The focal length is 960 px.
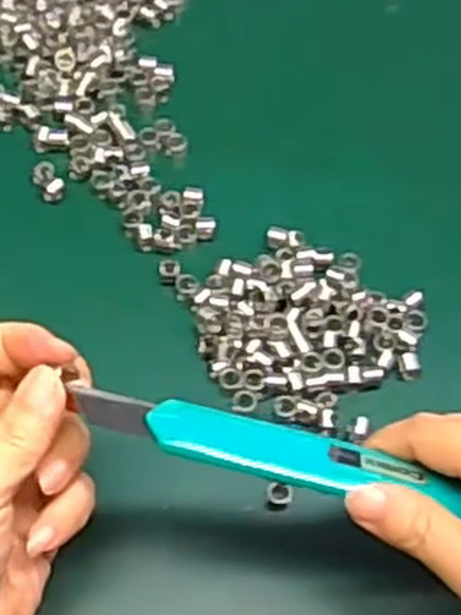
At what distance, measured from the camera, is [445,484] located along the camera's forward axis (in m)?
0.320

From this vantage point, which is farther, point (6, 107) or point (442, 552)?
point (6, 107)

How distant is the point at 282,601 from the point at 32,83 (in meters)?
0.298

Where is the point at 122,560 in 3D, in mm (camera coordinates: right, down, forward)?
(-45, 104, 385)

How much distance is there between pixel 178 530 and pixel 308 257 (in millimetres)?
145

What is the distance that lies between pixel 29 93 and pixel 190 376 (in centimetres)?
18.4

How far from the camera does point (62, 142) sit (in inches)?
19.70

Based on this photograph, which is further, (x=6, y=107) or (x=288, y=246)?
(x=6, y=107)

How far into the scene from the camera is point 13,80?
0.519 metres

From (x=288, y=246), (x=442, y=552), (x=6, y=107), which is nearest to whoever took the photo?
(x=442, y=552)

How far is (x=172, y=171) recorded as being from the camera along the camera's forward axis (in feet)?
1.631

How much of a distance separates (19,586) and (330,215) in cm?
25.7

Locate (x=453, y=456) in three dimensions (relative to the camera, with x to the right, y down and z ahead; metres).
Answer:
(0.074, 0.050, 0.313)

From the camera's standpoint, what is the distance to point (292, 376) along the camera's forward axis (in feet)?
1.381

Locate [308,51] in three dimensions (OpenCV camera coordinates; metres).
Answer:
(0.045, -0.142, 0.568)

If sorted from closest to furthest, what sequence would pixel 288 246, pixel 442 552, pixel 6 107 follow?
1. pixel 442 552
2. pixel 288 246
3. pixel 6 107

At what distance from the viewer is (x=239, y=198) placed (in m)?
0.487

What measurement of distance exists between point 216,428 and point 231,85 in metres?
0.264

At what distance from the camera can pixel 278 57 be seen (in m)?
0.556

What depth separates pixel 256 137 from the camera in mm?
515

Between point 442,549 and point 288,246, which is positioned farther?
point 288,246

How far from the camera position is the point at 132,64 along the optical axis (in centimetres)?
52.9

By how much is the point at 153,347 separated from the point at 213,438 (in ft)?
0.414
